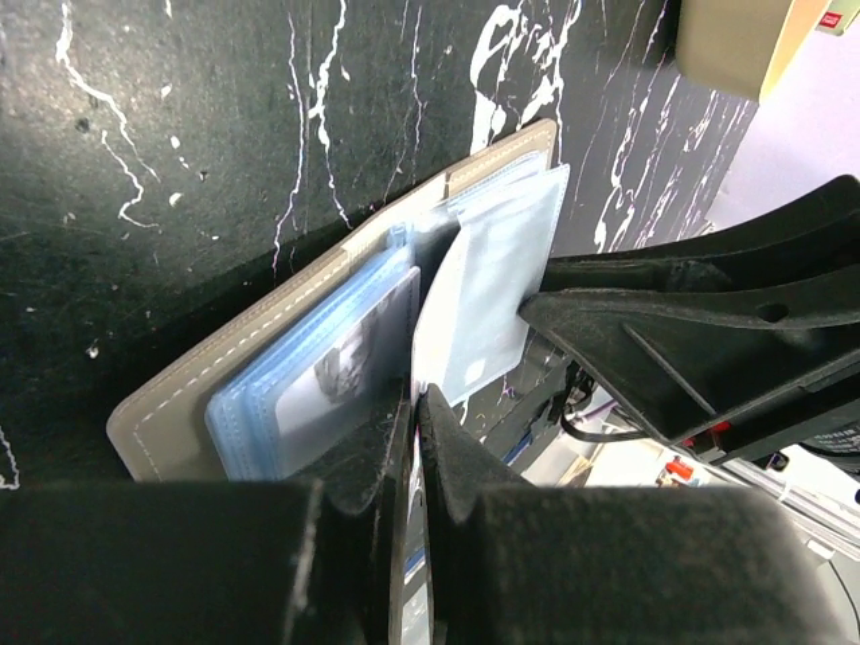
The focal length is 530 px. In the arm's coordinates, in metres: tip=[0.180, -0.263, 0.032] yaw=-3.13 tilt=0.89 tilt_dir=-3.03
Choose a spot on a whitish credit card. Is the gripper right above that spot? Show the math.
Whitish credit card: pixel (436, 316)
Where the gripper would land: (363, 360)
Offset right in the image: about 0.017 m
Offset up in the image: about 0.013 m
Image right, in the arm's axes = (cos(yaw), sin(yaw)) = (cos(-3.13), sin(-3.13)) = (-1.000, -0.012)
Image up, in the arm's axes = (-sin(yaw), cos(yaw)) = (0.012, -1.000)
Move = offset right * image right + offset up * image up = 0.017 * (-1.000, -0.012) + 0.013 * (0.012, -1.000) = (-0.017, -0.013) m
Goal = tip + move = (0.180, -0.263) + (-0.017, -0.013) = (0.163, -0.276) m
Distance to move = sqrt((-0.017)^2 + (-0.013)^2) = 0.021 m
Lined up (within 0.02 m)? 0.021 >= 0.02, so no
